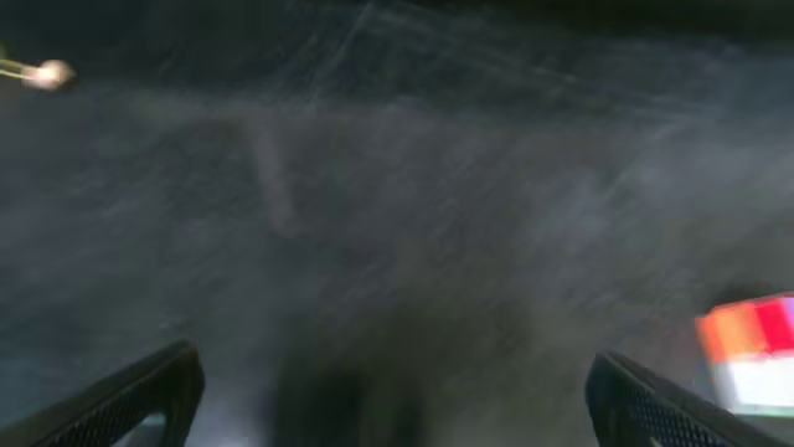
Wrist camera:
the cube near <751, 354> camera depth	21.3 centimeters.
the cube near <751, 354> lateral position vs fingertips	18.7 centimeters right.
wrist-cam vertical offset from the gripper's centerline to the cube near <751, 354>	8.6 centimeters down.
